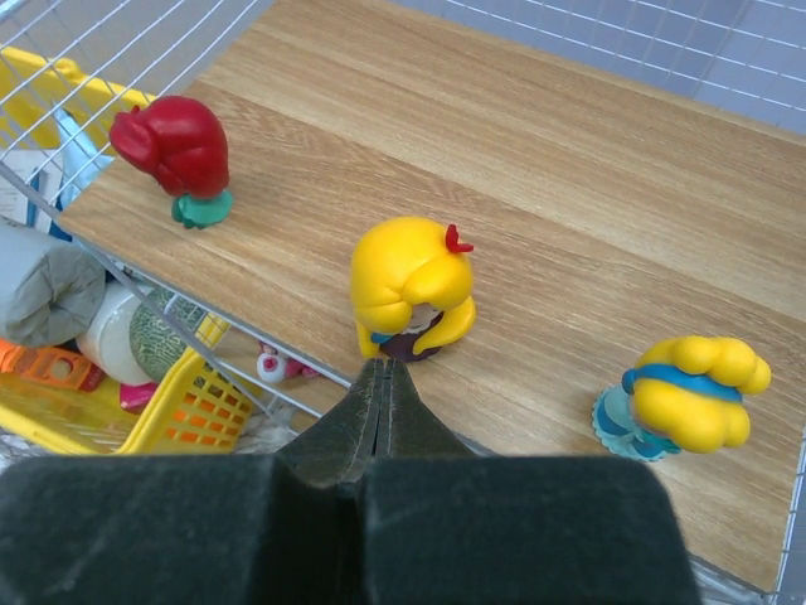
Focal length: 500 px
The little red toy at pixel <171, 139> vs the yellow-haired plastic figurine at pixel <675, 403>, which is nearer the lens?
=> yellow-haired plastic figurine
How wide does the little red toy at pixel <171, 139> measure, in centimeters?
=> 3.0
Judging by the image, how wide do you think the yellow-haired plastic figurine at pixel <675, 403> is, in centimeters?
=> 2.7
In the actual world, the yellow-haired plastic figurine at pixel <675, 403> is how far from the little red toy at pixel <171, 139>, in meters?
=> 0.169
